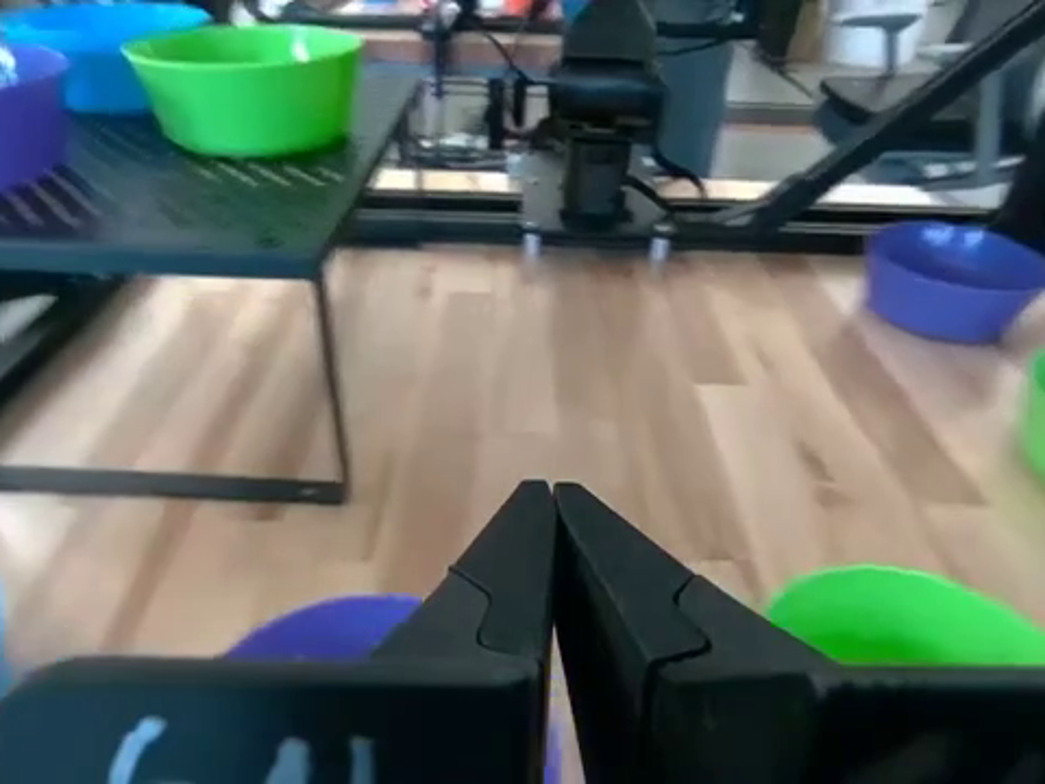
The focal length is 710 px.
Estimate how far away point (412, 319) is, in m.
0.479
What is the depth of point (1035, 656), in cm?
23.1
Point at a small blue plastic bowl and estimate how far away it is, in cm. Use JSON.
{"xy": [919, 282], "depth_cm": 45.1}
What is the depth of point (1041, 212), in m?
0.546
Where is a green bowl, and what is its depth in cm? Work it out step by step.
Position in the image: (253, 86)
Endpoints: (146, 90), (353, 90)
Span in pixels = 353 - 146 = 207 px
True span ≈ 9.5 cm
Distance = focal length * true span / span in pixels = 710 * 9.5 / 207 = 32.6 cm
